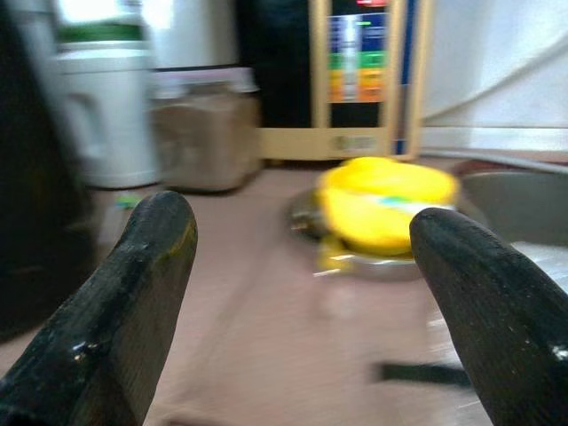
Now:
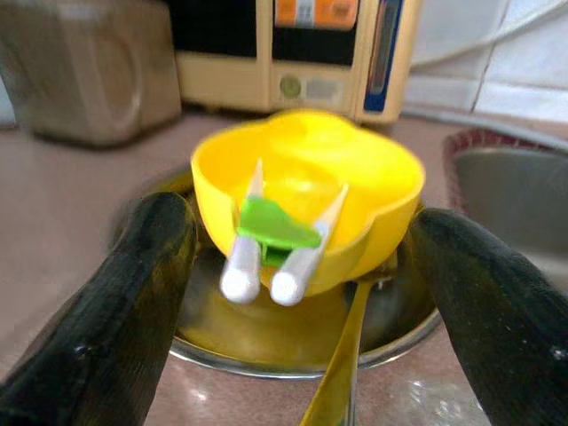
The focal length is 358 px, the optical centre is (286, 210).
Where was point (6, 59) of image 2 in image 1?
[165, 142]
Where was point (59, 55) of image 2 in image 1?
[204, 136]
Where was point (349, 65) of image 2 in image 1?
[380, 125]
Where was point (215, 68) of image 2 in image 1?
[286, 135]
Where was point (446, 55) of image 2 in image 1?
[440, 111]
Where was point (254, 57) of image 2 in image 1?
[313, 127]
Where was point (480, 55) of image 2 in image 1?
[466, 109]
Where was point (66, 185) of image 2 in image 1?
[213, 215]
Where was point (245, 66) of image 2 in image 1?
[308, 133]
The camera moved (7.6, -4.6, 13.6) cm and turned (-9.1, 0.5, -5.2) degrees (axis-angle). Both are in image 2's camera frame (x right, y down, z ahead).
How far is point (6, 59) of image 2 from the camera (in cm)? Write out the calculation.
Same point in image 1: (165, 142)
Lens distortion: small
With the camera's turn undone = (165, 142) rotated by (9.1, -0.5, 5.2) degrees = (165, 69)
Parallax in x = 165 - 6 = 159 px
Pixels from centre = 165 - 286 = -121 px
Depth = (focal length × move right - pixels from centre × move ahead) / parallax = (358 × 7.6 - (-121) × 13.6) / 159 = (2720.8 - (-1645.6)) / 159 = 4366.4 / 159 = 27.5 cm
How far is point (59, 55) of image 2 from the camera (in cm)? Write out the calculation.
Same point in image 1: (204, 136)
Lens distortion: small
With the camera's turn undone = (204, 136) rotated by (9.1, -0.5, 5.2) degrees = (207, 66)
Parallax in x = 207 - 59 = 148 px
Pixels from centre = 207 - 286 = -79 px
Depth = (focal length × move right - pixels from centre × move ahead) / parallax = (358 × 7.6 - (-79) × 13.6) / 148 = (2720.8 - (-1074.4)) / 148 = 3795.2 / 148 = 25.6 cm
